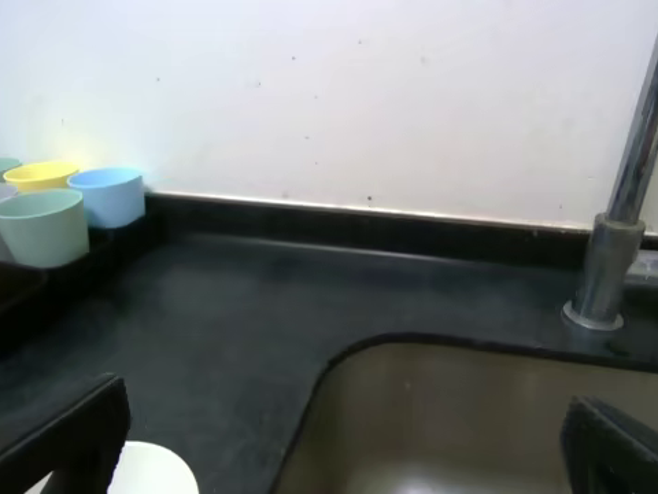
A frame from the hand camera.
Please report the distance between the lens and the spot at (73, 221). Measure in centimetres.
43.0 cm

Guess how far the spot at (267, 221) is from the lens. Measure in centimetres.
53.8 cm

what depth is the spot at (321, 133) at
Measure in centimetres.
50.0 cm

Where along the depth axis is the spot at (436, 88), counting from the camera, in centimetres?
45.3 cm

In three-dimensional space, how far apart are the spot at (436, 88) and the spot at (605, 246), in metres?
0.220 m

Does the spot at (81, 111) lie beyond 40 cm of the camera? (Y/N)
Y

